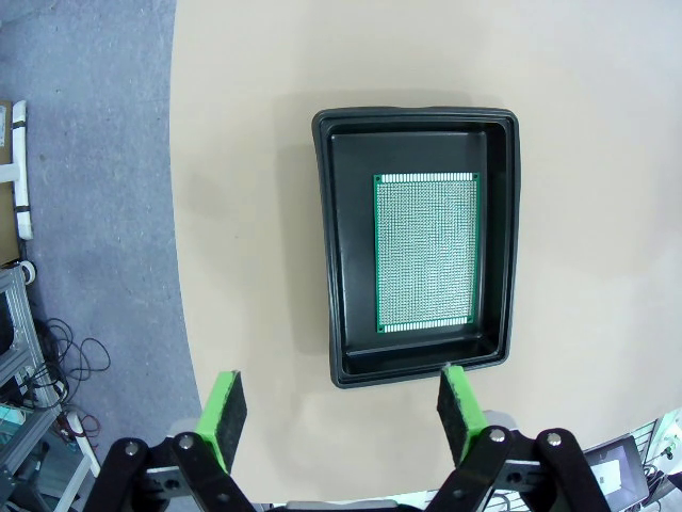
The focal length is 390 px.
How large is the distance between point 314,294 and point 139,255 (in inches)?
40.79

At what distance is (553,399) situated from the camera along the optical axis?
341 mm

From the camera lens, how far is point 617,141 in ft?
0.895

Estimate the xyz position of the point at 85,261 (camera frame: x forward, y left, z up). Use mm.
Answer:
(1096, 855, -1)

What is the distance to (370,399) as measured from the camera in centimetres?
31.4

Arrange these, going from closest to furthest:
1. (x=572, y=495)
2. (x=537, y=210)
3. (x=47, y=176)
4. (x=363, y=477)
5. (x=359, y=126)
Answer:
1. (x=572, y=495)
2. (x=359, y=126)
3. (x=537, y=210)
4. (x=363, y=477)
5. (x=47, y=176)

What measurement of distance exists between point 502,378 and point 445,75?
26.4 cm

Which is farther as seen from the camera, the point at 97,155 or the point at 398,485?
the point at 97,155

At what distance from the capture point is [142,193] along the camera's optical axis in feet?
3.481

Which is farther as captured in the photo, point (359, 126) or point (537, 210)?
point (537, 210)

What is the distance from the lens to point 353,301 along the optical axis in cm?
28.5

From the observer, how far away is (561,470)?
8.6 cm

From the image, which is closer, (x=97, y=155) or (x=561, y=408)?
(x=561, y=408)

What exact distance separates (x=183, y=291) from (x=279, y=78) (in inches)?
6.62

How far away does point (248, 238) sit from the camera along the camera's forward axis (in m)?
0.266

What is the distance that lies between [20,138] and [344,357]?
1.331 metres

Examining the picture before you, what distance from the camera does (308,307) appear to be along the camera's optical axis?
285 millimetres

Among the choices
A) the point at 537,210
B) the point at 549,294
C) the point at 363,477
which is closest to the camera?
the point at 537,210

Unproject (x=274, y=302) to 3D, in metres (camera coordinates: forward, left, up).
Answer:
(0.281, 0.049, -0.030)

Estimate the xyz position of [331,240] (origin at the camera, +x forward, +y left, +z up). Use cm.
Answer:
(24.1, 0.6, 1.3)

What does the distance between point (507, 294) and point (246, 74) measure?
9.58 inches

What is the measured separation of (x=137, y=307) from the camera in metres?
1.157

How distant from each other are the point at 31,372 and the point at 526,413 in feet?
4.768
